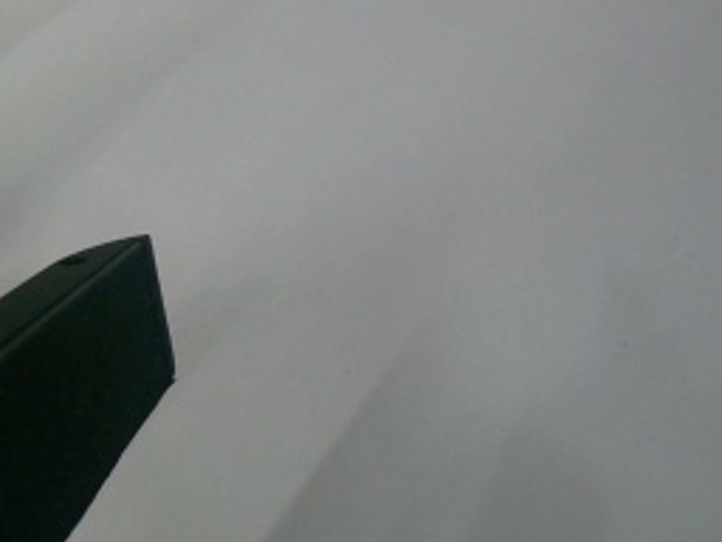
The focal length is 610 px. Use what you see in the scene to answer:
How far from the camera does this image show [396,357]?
14.5cm

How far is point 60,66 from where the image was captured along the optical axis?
9.17 inches

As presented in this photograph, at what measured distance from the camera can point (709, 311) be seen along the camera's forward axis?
0.452 feet

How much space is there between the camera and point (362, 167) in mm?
181

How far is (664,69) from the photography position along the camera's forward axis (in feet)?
0.610

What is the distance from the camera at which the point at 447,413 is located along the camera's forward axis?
0.135 meters

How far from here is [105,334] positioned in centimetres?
8.1

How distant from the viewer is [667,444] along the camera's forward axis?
123 millimetres

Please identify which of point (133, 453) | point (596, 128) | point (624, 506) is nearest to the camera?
point (624, 506)

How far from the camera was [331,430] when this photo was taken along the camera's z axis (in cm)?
13.7

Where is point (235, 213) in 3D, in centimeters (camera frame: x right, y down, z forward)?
(-3.5, -1.6, 17.9)

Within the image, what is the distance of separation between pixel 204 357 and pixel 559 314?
0.087 metres

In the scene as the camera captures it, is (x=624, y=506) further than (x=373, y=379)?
No

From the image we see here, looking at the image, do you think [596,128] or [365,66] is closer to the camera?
[596,128]

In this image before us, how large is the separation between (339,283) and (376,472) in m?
0.050

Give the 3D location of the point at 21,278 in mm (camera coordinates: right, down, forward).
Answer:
(-92, 2, 177)

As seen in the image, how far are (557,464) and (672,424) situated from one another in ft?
0.088

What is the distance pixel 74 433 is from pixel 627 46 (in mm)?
195

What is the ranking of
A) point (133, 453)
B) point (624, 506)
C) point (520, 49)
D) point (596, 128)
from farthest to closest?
point (520, 49), point (596, 128), point (133, 453), point (624, 506)

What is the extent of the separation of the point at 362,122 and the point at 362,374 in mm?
85

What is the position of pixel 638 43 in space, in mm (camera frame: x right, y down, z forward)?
(92, -76, 194)

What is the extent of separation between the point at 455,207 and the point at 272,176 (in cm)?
5.6

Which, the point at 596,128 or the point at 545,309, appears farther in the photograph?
the point at 596,128
